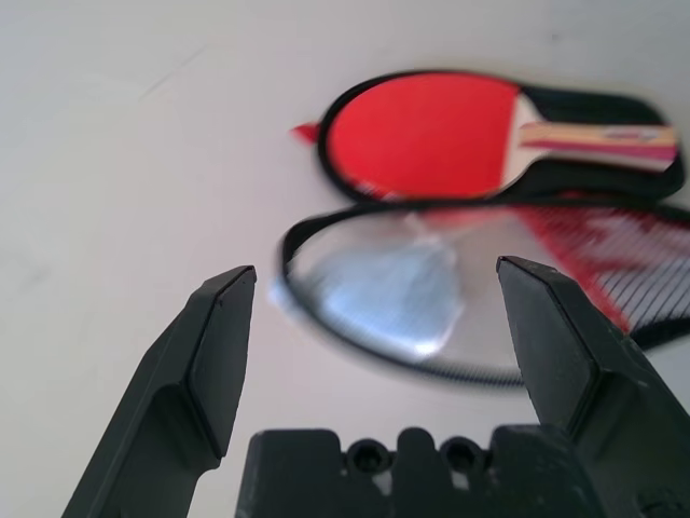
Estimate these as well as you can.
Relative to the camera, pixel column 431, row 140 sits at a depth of 35.4 centimeters.
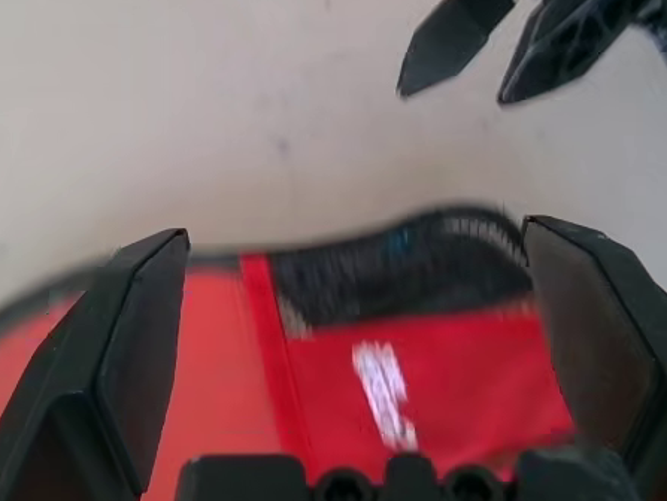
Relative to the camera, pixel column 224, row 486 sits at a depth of 6.3 centimeters.
